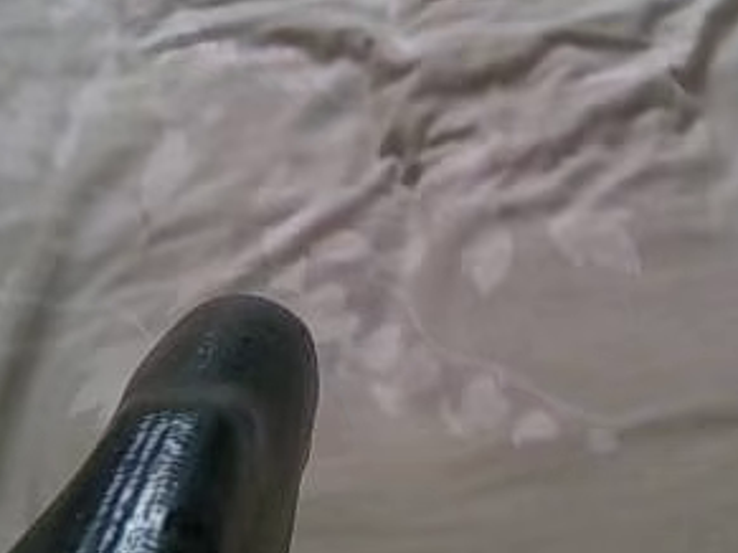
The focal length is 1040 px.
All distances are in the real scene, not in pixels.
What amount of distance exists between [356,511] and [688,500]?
0.114 meters

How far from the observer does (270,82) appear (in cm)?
50.1

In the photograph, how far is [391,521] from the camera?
35.2 cm

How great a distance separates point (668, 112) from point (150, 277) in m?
0.232

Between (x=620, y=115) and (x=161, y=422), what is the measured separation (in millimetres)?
400

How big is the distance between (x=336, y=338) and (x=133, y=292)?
0.092 meters

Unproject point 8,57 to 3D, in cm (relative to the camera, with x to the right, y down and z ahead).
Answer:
(-18.3, -11.2, 54.6)

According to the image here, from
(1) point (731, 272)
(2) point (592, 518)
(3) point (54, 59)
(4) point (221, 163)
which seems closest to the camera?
(2) point (592, 518)

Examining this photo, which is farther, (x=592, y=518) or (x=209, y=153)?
(x=209, y=153)

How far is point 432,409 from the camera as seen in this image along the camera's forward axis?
0.375 meters

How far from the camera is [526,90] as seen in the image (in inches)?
18.34

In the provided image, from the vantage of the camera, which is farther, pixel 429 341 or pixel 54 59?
pixel 54 59

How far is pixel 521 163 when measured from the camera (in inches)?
17.31

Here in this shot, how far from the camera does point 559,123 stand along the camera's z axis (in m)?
0.450

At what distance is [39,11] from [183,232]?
19.2cm

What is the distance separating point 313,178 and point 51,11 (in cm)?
20.3

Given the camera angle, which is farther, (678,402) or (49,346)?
(49,346)

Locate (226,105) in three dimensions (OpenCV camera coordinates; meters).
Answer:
(-0.066, -0.081, 0.496)

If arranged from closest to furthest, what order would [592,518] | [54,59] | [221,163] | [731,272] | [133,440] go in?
1. [133,440]
2. [592,518]
3. [731,272]
4. [221,163]
5. [54,59]

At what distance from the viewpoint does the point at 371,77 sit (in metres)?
0.490

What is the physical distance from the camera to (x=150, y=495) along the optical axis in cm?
6.6

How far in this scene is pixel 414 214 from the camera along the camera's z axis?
0.435 metres

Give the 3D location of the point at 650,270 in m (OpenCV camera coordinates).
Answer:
(0.109, -0.003, 0.393)
